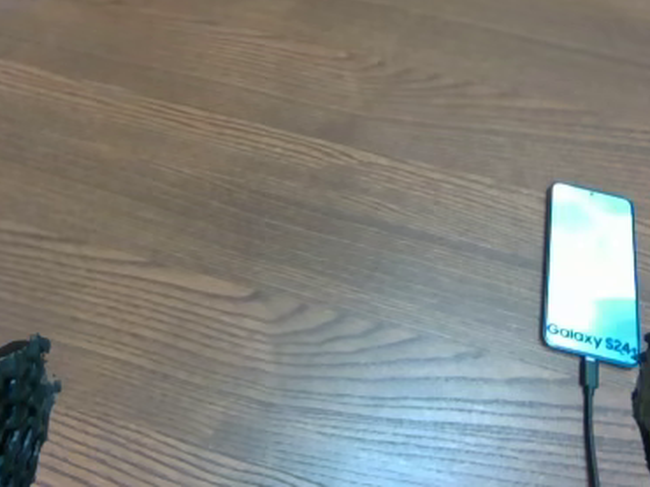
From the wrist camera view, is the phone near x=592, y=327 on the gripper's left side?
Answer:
No.
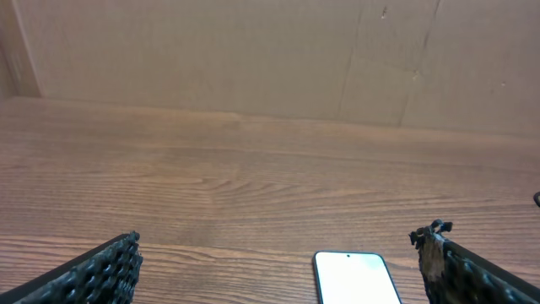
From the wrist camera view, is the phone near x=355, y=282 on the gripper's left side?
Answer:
No.
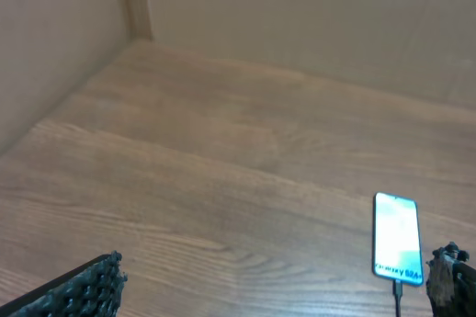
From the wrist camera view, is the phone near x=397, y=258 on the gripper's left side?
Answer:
No.
